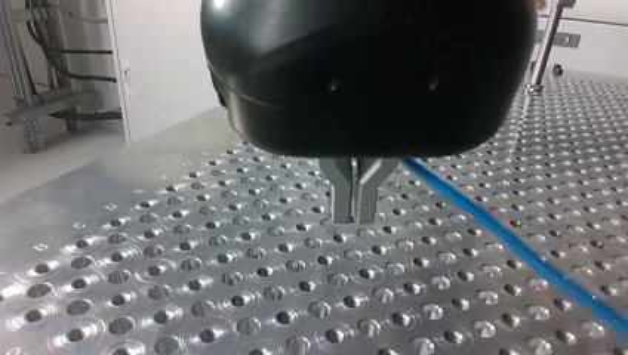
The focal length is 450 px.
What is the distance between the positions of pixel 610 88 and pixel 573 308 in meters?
0.47

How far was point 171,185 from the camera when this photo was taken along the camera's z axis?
0.835 ft

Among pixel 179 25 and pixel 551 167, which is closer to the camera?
pixel 551 167

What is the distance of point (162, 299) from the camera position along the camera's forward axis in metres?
0.17

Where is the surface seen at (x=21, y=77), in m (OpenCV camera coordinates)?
(-1.092, -0.419, 1.652)

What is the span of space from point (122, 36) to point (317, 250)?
1.52 meters

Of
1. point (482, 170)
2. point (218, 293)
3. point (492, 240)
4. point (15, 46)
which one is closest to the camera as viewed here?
point (218, 293)

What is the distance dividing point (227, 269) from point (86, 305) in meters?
0.05

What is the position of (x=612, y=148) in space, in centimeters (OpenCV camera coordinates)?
(23.4, -3.4, 36.1)

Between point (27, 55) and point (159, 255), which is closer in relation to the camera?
point (159, 255)

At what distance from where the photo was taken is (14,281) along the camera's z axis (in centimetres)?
17.7

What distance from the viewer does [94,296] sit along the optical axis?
173mm

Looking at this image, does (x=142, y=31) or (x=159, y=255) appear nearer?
(x=159, y=255)

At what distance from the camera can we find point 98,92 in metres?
1.90

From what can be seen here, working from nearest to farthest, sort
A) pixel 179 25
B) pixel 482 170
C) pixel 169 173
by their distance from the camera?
1. pixel 169 173
2. pixel 482 170
3. pixel 179 25

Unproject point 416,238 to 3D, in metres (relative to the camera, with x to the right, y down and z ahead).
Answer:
(0.049, 0.024, 0.226)

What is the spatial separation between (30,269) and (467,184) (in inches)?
9.33

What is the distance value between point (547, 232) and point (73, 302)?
0.23 metres

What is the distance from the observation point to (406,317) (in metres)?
0.18

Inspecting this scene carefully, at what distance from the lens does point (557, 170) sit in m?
0.31

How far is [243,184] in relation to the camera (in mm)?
262

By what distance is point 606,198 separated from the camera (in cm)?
28.1

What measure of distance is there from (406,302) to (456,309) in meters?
0.02
